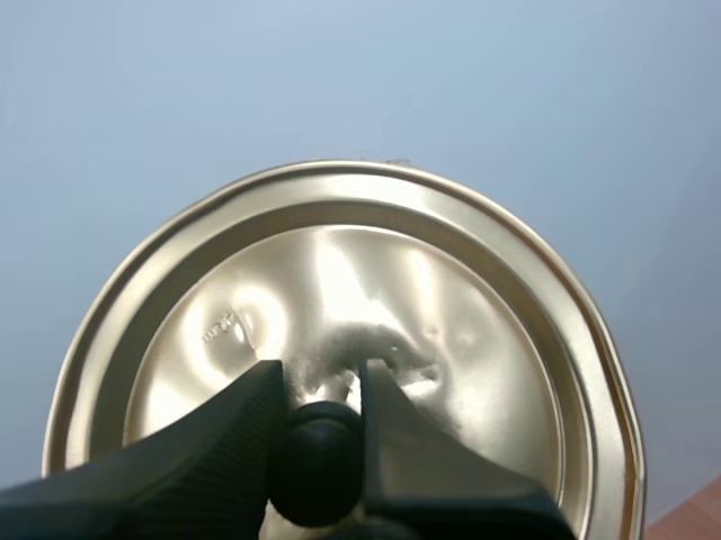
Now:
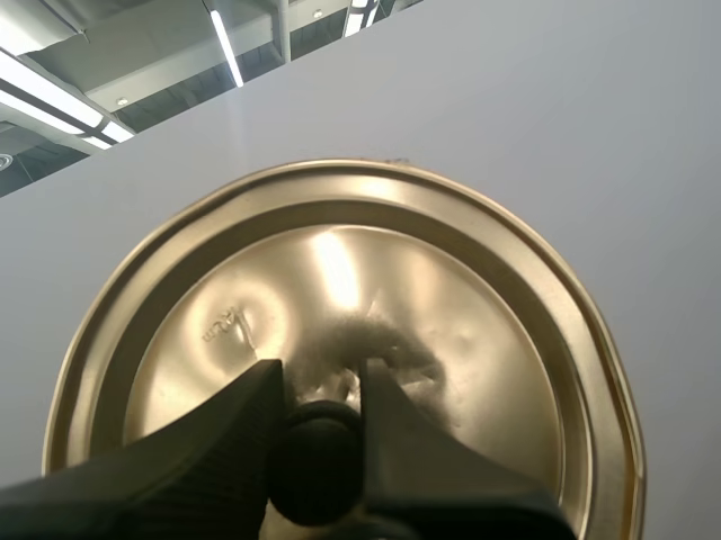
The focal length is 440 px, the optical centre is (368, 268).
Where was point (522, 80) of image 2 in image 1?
out of view
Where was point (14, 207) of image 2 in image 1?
out of view
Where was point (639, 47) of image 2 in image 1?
out of view
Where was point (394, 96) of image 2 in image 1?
out of view
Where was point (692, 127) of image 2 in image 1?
out of view
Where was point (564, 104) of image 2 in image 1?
out of view
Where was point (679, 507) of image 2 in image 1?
hidden
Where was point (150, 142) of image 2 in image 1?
out of view
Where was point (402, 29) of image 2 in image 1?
out of view
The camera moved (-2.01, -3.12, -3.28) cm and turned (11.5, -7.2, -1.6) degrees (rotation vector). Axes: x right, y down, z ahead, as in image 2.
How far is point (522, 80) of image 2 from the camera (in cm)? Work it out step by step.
In image 1: out of view, so can't triangulate
Depth ≈ 28.5 cm
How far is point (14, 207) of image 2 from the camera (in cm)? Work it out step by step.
In image 1: out of view, so can't triangulate
Depth ≈ 24.9 cm
